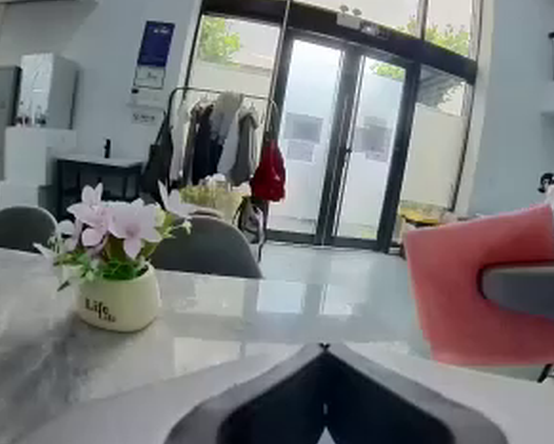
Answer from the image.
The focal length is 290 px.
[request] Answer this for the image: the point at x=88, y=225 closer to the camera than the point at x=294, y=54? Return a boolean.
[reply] true
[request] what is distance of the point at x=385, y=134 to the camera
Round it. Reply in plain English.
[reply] By my estimate, the point at x=385, y=134 is 11ft from the camera.
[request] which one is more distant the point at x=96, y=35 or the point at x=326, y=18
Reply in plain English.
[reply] Looking at the point at x=96, y=35 and the point at x=326, y=18, the one further back is the point at x=326, y=18.
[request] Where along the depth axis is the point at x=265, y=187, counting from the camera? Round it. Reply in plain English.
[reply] The point at x=265, y=187 appears at a camera distance of 9ft.
